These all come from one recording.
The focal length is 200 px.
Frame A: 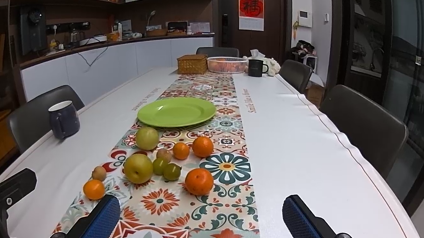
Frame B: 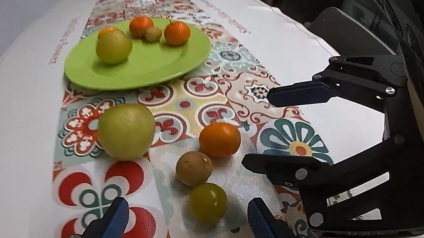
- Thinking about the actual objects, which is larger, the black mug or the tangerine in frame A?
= black mug
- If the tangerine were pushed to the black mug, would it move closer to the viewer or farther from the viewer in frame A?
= farther
